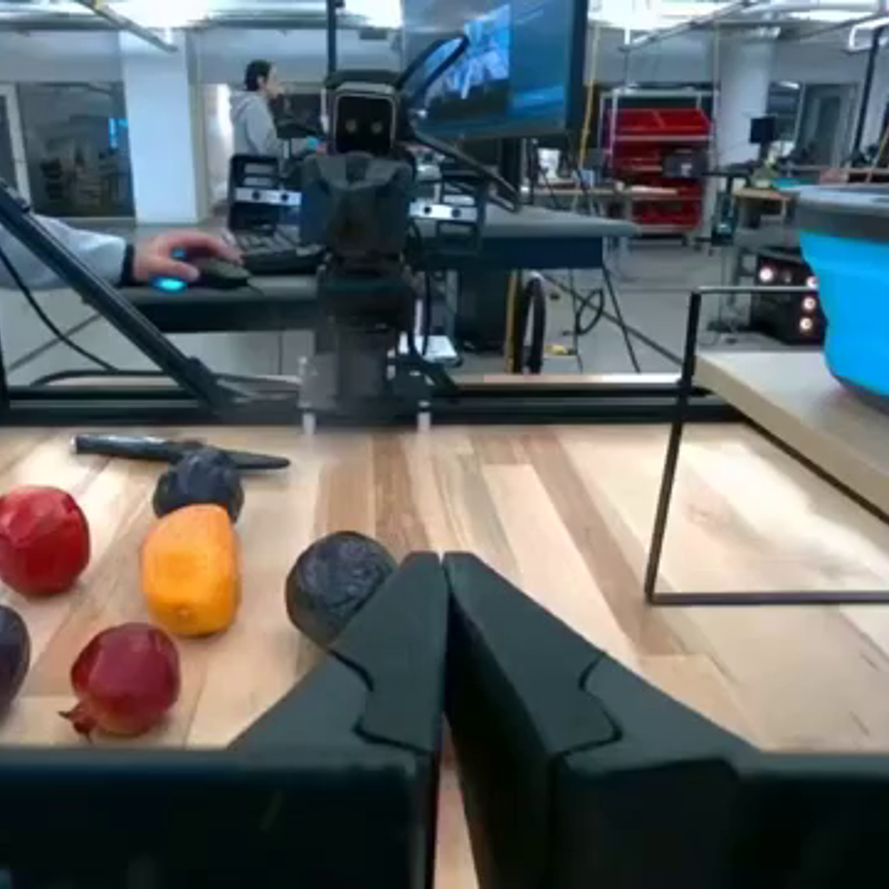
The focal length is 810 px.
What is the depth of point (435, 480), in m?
0.64
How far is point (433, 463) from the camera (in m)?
0.67
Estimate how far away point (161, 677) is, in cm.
35.2
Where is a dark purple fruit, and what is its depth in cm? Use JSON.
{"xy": [198, 480], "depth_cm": 52.2}
